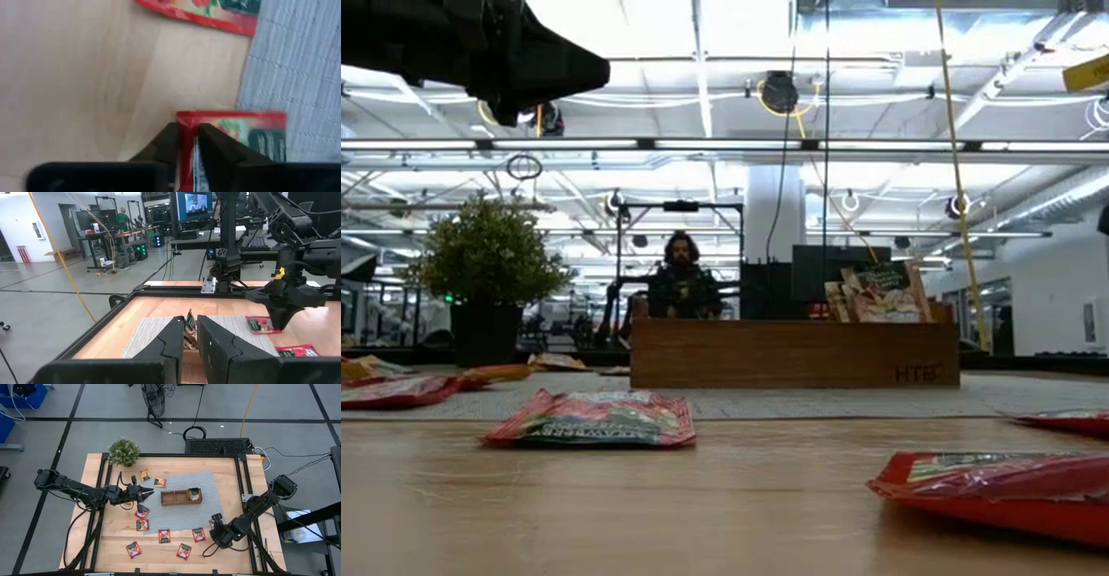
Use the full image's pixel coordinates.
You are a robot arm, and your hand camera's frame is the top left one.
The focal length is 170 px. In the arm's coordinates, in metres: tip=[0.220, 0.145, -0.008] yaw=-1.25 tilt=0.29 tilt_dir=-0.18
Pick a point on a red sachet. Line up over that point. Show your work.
Red sachet: pixel (250, 135)
Where the gripper would land: (188, 126)
Error right in the image ≈ 0.040 m
Error up in the image ≈ -0.007 m
Image right, in the arm's axes = (cos(yaw), sin(yaw)) = (cos(-1.25), sin(-1.25)) = (0.315, -0.949)
Image up, in the arm's axes = (-sin(yaw), cos(yaw)) = (0.949, 0.315)
Move = error right × image right + error up × image up = 0.040 × (0.315, -0.949) + (-0.007) × (0.949, 0.315) = (0.006, -0.040) m
Goal = tip + move = (0.220, 0.145) + (0.006, -0.040) = (0.226, 0.105) m
Distance to move = √(0.006² + (-0.040)²) = 0.040 m
Lined up to begin with (within 0.02 m)? 0.040 ≥ 0.02, so no
